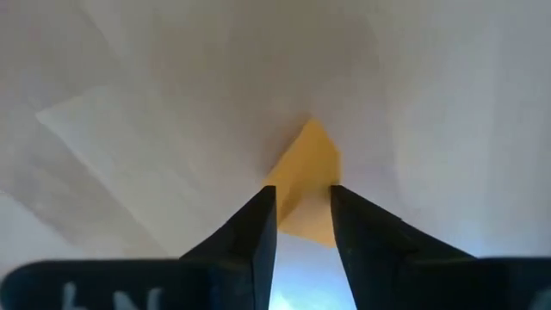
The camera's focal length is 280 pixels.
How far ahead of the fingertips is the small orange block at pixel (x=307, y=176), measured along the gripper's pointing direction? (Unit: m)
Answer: 0.023 m.
